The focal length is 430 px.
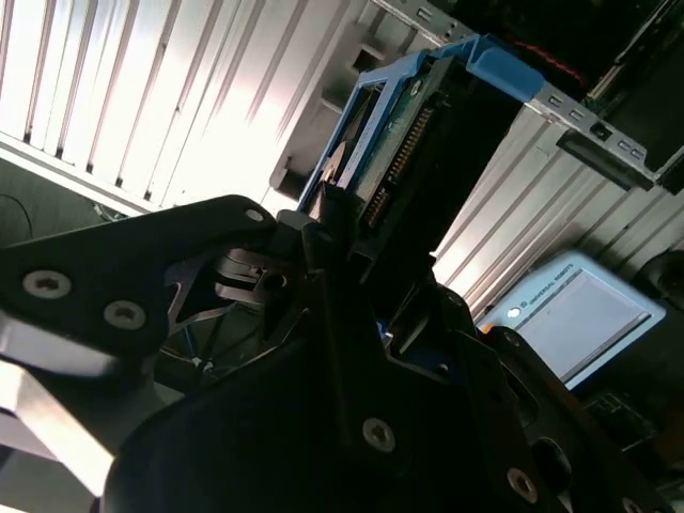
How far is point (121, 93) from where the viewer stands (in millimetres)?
505

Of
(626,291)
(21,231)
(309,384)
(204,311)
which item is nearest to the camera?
(309,384)

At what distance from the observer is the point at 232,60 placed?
0.484m

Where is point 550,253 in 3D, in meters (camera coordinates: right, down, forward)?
(0.303, -0.001, 0.607)

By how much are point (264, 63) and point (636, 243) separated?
0.560 metres

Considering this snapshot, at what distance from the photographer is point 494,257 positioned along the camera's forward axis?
0.614m

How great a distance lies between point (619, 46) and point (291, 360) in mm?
472

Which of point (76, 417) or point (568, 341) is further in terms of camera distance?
point (568, 341)

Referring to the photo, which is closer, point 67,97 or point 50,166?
point 67,97

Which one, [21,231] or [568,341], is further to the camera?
[21,231]

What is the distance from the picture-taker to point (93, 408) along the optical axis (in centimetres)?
6.3

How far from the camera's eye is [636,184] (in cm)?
39.2

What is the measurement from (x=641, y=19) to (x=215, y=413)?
19.55 inches

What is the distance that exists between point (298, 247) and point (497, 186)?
500 millimetres

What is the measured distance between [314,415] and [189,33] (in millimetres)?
512

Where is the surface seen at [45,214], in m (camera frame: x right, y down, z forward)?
(-1.035, -0.142, 1.475)

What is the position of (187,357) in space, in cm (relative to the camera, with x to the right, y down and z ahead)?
(-56.3, 38.1, 156.4)

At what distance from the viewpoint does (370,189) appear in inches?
5.27

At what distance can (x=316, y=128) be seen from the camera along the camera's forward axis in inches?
20.33

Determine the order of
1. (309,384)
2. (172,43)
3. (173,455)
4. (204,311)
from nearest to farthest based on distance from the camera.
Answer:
(173,455), (309,384), (204,311), (172,43)

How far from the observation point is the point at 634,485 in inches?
3.29

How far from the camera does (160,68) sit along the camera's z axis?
49.0 cm

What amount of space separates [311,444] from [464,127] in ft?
0.270
